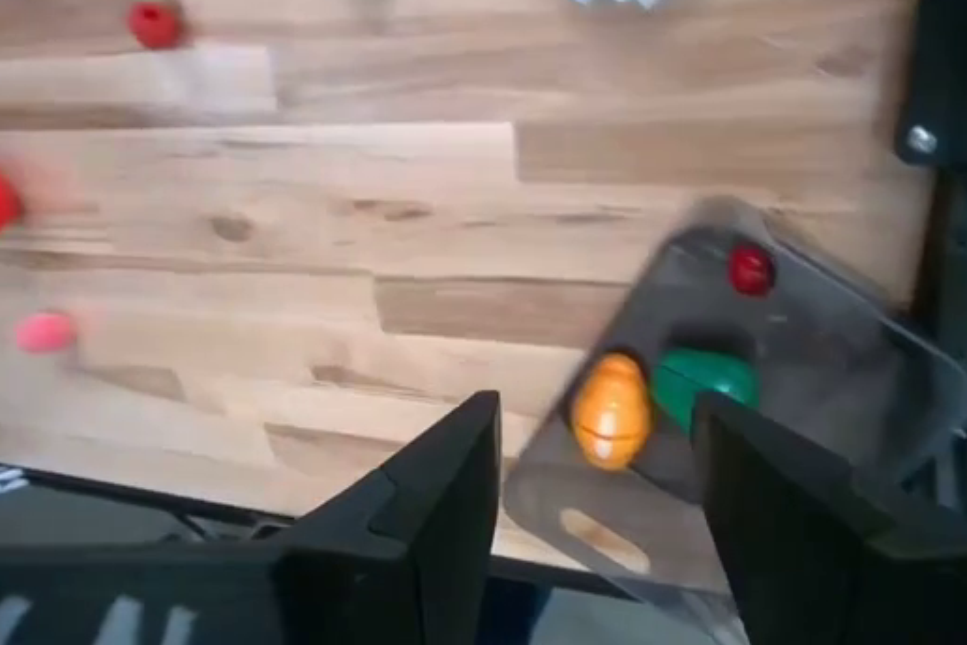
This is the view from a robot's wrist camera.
<question>Range to the red berry @ x=152, y=19? Answer in cm. Round it.</question>
<answer>34 centimetres</answer>
<question>I need to center on the red berry @ x=152, y=19. Shift left or right?</question>
<answer>left</answer>
